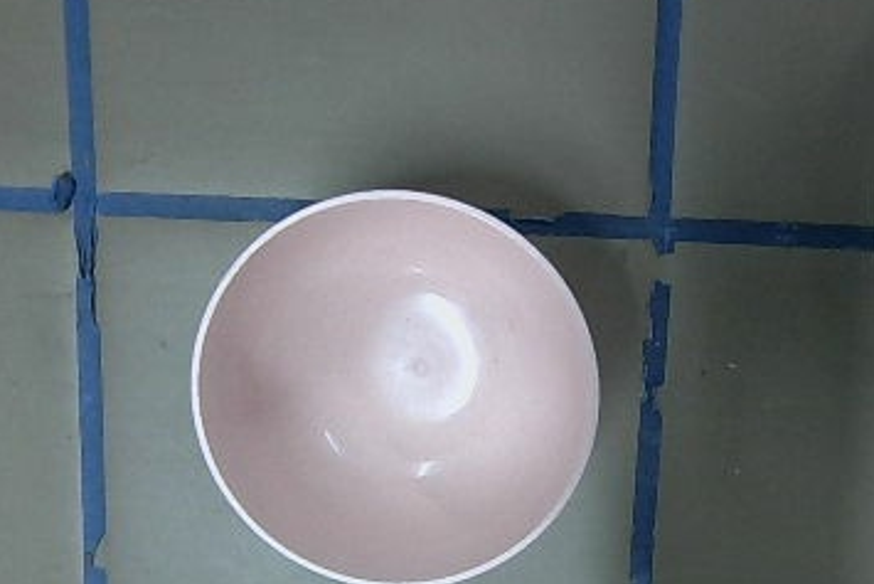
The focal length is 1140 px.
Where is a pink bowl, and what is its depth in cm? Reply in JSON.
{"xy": [397, 360], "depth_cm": 47.5}
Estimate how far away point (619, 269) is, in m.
0.477
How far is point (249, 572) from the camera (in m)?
0.502
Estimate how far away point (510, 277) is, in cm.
43.7
